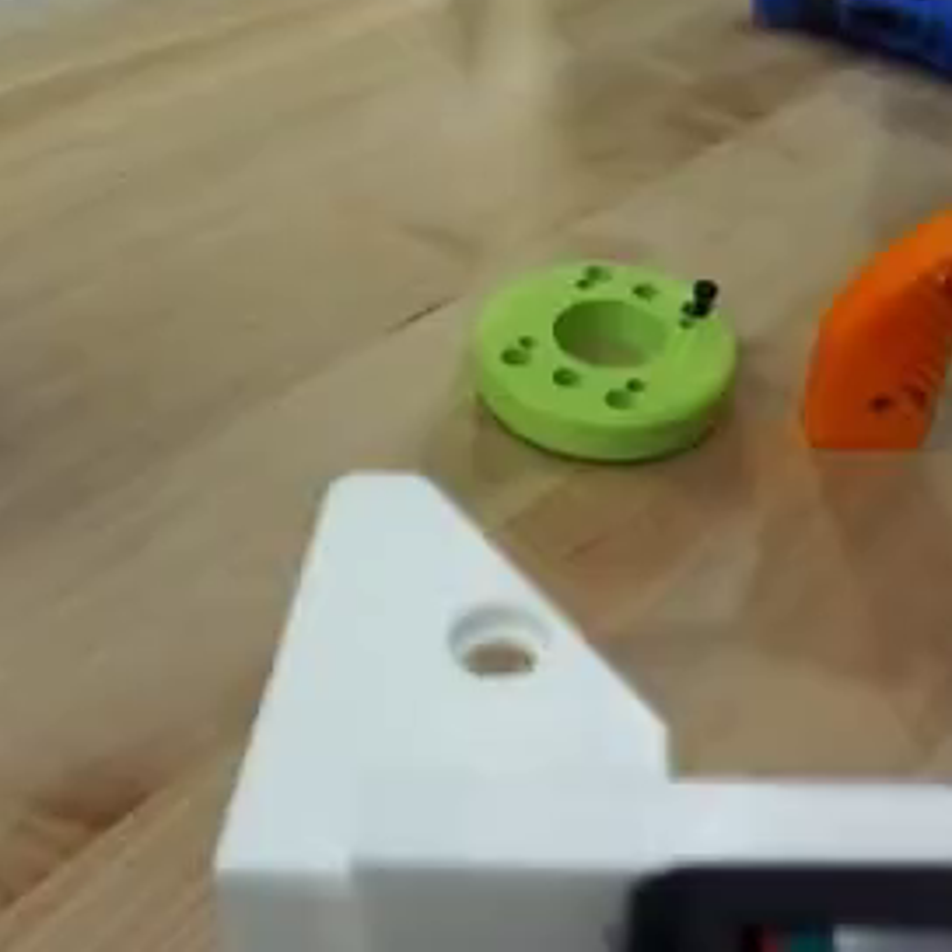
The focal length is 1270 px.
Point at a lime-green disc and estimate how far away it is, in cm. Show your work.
Location: (607, 344)
Edge pixels: (474, 362), (733, 362)
Span in the image = 733 − 474 = 259 px
Actual span ≈ 8.6 cm
Distance = focal length × actual span / span in the image = 1270 × 8.6 / 259 = 42.2 cm
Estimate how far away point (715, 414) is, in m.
0.419
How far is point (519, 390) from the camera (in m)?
0.405
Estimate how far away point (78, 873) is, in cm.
28.5
